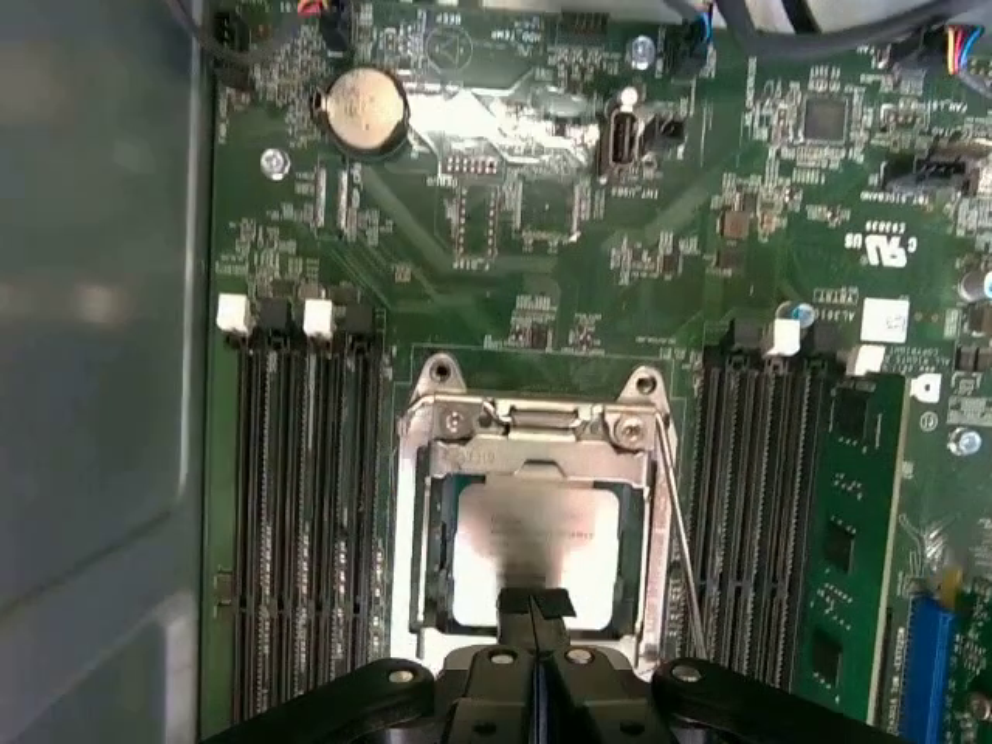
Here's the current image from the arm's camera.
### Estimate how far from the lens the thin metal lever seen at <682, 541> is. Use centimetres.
17.2 centimetres

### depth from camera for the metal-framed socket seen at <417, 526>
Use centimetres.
17.0 centimetres

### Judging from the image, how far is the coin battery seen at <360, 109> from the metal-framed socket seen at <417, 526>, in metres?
0.111 metres

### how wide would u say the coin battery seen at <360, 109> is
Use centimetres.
2.2 centimetres

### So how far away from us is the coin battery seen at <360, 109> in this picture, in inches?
6.2 inches

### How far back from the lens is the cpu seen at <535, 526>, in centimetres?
16.5 centimetres

